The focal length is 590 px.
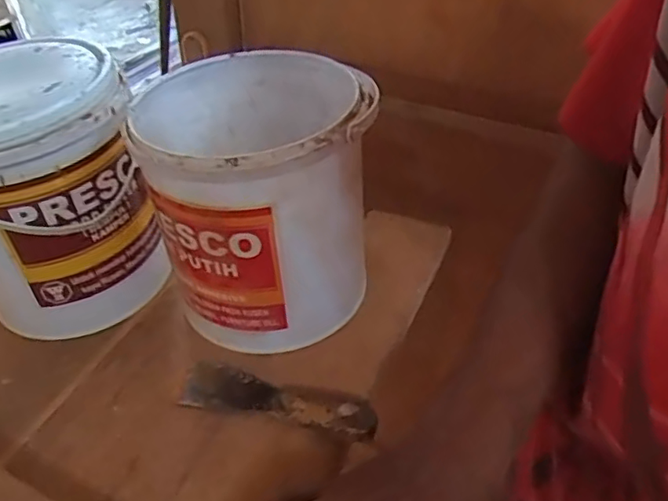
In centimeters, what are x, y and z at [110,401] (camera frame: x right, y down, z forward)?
(-18.0, 12.2, 46.8)

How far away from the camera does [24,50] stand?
1.625 ft

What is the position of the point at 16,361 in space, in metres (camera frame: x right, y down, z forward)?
(-0.276, 0.097, 0.502)

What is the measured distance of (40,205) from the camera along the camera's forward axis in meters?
0.439

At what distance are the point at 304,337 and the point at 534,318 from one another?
7.72 inches

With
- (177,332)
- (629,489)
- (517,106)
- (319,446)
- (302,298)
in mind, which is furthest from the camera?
(517,106)

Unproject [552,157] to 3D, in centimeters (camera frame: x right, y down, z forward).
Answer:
(25.4, -10.9, 70.7)

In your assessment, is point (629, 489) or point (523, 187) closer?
point (629, 489)

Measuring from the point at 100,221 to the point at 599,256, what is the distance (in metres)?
0.367

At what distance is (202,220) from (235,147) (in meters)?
0.157

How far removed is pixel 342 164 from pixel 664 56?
200 millimetres

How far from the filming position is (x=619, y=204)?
0.368 metres

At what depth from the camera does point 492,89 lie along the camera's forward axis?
2.226 feet

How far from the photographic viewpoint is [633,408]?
290 mm

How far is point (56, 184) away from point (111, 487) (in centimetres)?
22.4

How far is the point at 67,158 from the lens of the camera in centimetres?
42.8

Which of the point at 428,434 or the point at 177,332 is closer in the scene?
the point at 428,434

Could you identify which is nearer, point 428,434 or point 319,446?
point 428,434

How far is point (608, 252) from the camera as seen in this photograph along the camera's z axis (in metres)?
0.371

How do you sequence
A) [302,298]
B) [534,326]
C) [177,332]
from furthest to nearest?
1. [177,332]
2. [302,298]
3. [534,326]

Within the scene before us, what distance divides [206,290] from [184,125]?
0.154 meters

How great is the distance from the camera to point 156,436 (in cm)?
44.1

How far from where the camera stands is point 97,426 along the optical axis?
452 mm
